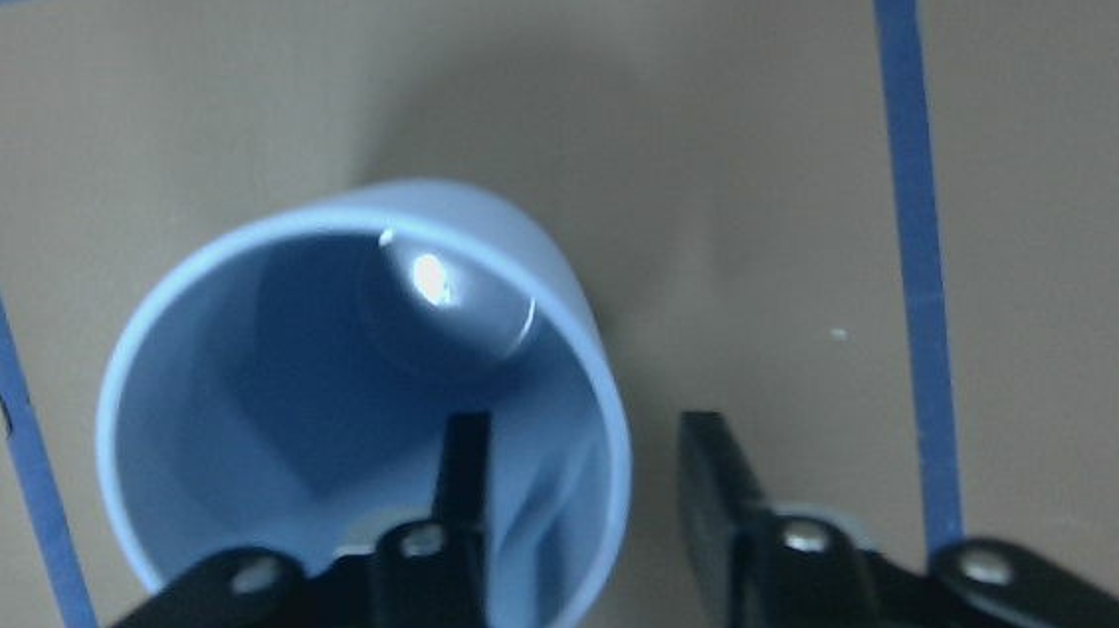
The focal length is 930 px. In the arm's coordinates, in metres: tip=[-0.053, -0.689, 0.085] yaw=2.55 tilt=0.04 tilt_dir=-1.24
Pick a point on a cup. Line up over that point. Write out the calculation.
Cup: at (284, 383)
Where the gripper would land: (589, 471)
Error right in the picture ≈ -0.064 m
Error up in the picture ≈ 0.004 m
Picture right, in the arm's axes = (cos(yaw), sin(yaw)) = (cos(2.55), sin(2.55)) = (-0.830, 0.558)
Picture up, in the arm's axes = (-sin(yaw), cos(yaw)) = (-0.558, -0.830)
Move = error right · picture right + error up · picture up = -0.064 · (-0.830, 0.558) + 0.004 · (-0.558, -0.830) = (0.051, -0.039) m
Goal = tip + move = (-0.053, -0.689) + (0.051, -0.039) = (-0.002, -0.728) m
Length of the move = √(0.051² + (-0.039)²) = 0.064 m
Already lined up (within 0.02 m)? 0.064 ≥ 0.02, so no
